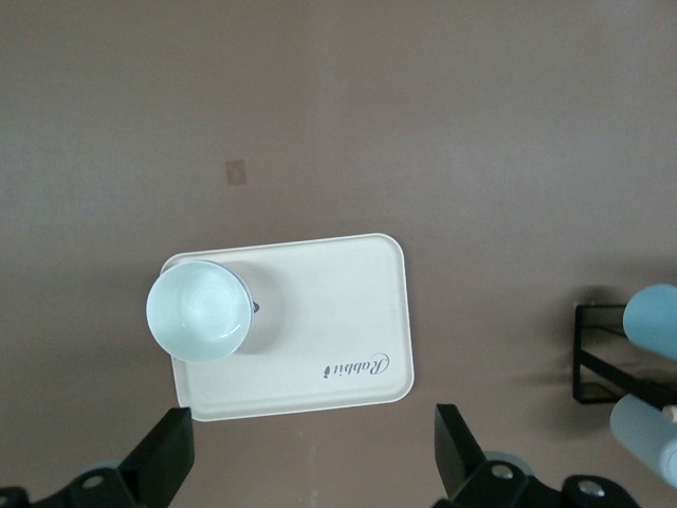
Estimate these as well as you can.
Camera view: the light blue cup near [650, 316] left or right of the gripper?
right

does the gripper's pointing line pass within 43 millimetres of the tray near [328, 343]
no

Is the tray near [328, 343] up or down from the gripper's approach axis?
down

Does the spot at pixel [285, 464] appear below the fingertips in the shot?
yes

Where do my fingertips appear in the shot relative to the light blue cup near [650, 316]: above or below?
below

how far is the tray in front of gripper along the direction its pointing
about 360 millimetres

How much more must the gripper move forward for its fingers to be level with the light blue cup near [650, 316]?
about 250 millimetres

